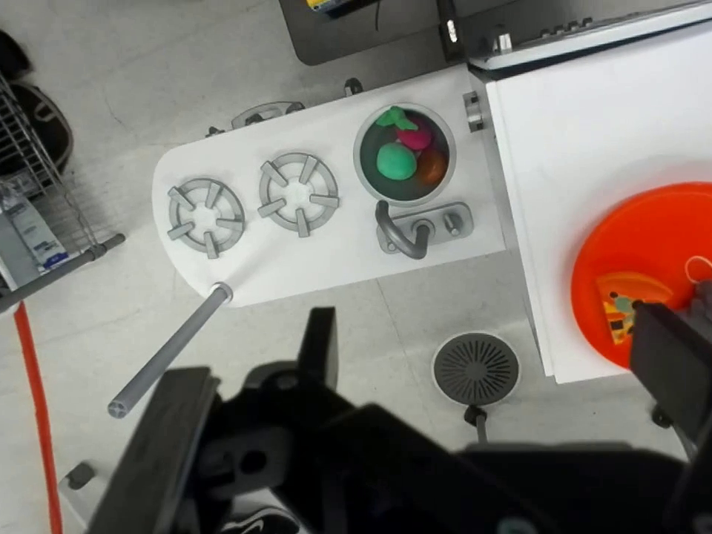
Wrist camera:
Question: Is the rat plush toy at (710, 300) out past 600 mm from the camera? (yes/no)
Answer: no

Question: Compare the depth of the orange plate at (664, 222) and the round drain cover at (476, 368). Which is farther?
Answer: The more distant is the round drain cover.

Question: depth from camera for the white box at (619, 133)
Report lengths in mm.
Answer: 450 mm from the camera.

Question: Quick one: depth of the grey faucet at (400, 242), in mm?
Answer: Its depth is about 741 mm.

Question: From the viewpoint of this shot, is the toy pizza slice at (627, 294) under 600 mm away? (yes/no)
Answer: yes

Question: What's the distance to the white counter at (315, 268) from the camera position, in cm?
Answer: It's 97.3 cm away.

